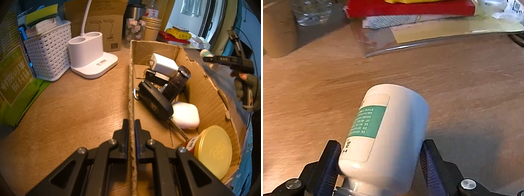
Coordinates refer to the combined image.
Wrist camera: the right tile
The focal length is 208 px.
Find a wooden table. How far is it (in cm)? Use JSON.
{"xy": [501, 112], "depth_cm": 17.9}
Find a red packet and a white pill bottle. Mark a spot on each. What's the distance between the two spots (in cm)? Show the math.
Red packet: at (410, 6), depth: about 25.7 cm
White pill bottle: at (385, 139), depth: about 9.8 cm
Difference in the image plane: about 13.9 cm
Depth difference = 25.7 - 9.8 = 15.9 cm
Distance = sqrt(difference in the image plane^2 + depth difference^2) = sqrt(13.9^2 + 15.9^2) = 21.1 cm
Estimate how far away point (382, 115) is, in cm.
10.5
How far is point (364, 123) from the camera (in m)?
0.11
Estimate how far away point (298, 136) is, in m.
0.18
